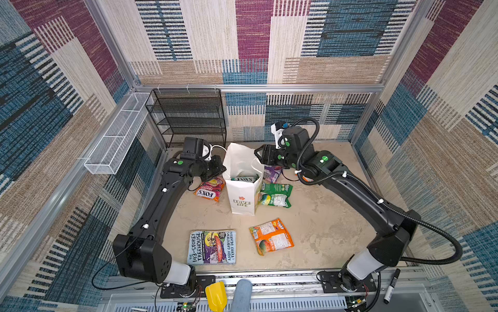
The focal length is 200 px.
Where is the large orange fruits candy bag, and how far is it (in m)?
(271, 235), 0.841 m
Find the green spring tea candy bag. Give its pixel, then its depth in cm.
(274, 194), 97.2 cm
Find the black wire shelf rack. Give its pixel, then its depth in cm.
(179, 114), 110.5 cm
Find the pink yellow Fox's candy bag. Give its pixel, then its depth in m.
(212, 188), 0.981 m
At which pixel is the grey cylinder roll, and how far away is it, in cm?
(241, 299), 68.9 cm
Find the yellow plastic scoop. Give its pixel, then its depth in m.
(217, 298), 0.714 m
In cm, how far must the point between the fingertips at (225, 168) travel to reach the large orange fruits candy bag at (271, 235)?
34.8
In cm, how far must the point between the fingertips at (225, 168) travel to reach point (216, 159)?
10.9
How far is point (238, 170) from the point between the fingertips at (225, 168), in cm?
21.8
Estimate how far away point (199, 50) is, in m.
0.841
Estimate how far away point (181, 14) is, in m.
0.738
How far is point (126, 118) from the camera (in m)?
0.866
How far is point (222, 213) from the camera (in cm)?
94.2
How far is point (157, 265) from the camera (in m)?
0.420
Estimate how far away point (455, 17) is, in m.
0.637
